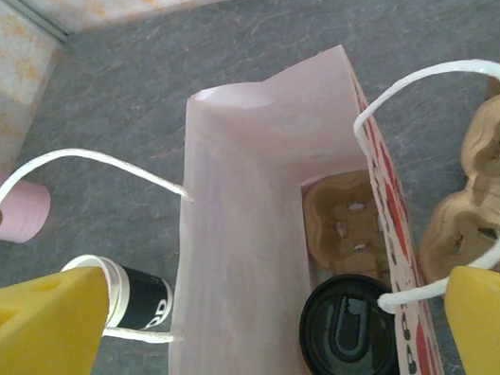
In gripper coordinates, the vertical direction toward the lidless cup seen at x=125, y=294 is down.
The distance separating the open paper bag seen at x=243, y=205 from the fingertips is 8.0 inches.
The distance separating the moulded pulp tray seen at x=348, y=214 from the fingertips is 14.1 inches.
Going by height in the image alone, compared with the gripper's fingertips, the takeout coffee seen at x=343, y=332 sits lower.
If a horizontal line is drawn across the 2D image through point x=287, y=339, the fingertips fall above it.
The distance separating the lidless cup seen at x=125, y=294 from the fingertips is 14.8 inches.
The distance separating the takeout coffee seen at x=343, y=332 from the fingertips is 8.8 inches.
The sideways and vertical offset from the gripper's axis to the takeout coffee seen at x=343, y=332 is 2.0 inches right and 7.1 inches down.
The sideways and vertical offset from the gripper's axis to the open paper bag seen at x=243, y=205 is 1.0 inches left and 3.9 inches down.
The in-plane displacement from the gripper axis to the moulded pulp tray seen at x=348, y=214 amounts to 3.3 inches right and 7.6 inches down.
